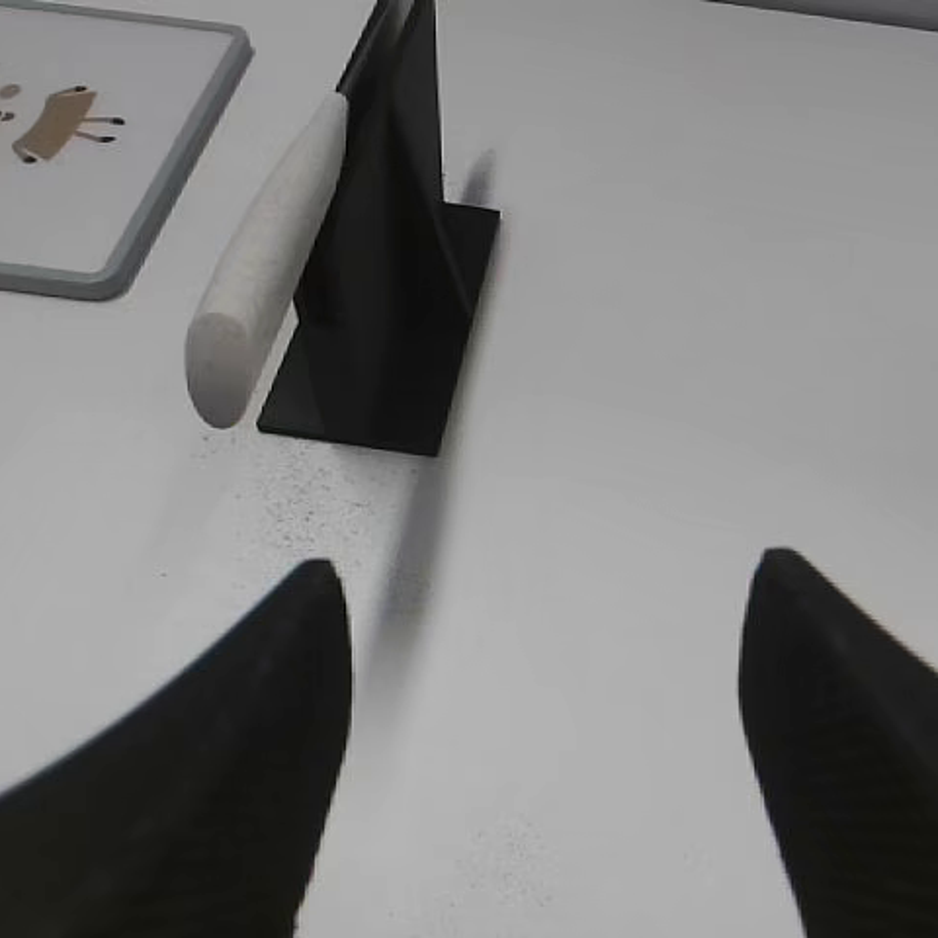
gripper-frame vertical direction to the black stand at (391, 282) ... Down.
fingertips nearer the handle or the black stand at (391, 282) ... The handle.
